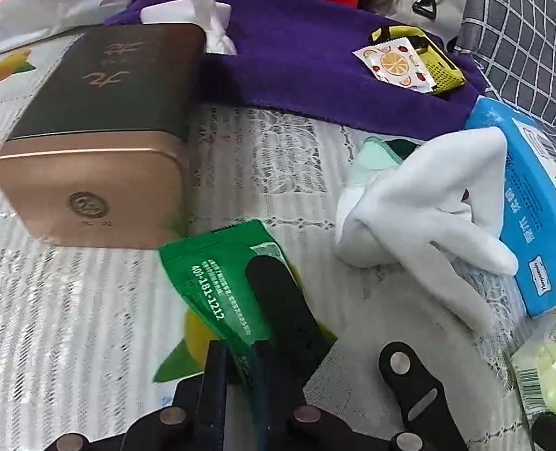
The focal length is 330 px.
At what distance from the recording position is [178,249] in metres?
0.14

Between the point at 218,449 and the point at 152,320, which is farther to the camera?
the point at 152,320

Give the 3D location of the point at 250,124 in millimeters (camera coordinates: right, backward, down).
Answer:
(-17, -211, -67)

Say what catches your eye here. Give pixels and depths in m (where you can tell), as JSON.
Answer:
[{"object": "purple towel", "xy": [295, 60]}, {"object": "grey checked cloth", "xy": [516, 27]}, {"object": "dark green sachet", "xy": [208, 280], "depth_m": 0.131}]

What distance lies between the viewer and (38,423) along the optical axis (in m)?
0.09

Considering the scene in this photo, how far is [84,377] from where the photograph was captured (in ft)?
0.35

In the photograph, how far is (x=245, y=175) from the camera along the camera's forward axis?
0.19 m

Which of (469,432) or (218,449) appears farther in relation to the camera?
(469,432)

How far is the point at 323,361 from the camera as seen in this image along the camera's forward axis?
131 millimetres

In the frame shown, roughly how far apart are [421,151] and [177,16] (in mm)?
217

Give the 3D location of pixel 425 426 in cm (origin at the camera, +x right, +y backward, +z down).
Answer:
(6.9, -11.7, 8.5)

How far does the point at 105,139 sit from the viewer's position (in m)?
0.10

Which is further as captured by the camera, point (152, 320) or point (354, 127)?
point (354, 127)

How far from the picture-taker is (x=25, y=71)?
0.22m

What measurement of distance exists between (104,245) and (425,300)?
0.16 m

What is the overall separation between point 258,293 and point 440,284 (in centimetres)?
9.2

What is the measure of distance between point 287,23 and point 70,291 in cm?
34.4

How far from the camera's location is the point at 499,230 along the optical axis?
17.0cm
